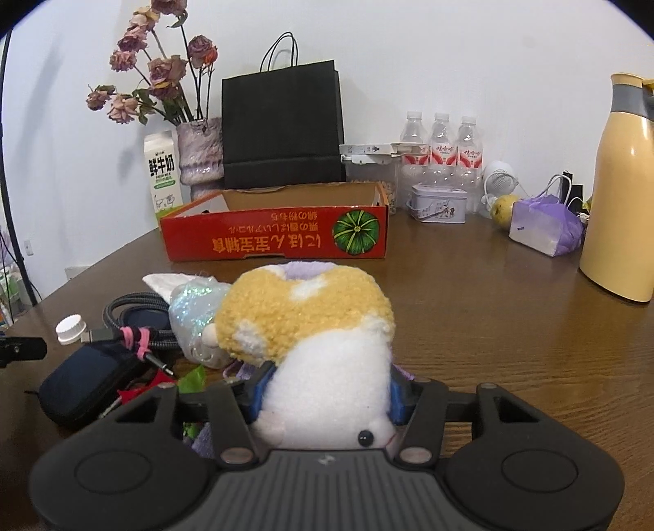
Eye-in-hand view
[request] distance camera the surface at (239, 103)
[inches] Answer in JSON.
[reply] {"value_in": 20.5}
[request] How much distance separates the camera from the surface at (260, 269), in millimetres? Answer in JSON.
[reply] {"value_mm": 162}
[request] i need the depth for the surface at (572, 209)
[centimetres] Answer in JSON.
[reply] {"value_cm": 51.8}
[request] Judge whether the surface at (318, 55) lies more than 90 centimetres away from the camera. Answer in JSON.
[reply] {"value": false}
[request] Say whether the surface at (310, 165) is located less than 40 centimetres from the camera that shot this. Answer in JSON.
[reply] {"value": false}
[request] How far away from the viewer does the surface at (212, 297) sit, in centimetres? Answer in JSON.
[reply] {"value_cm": 20.8}
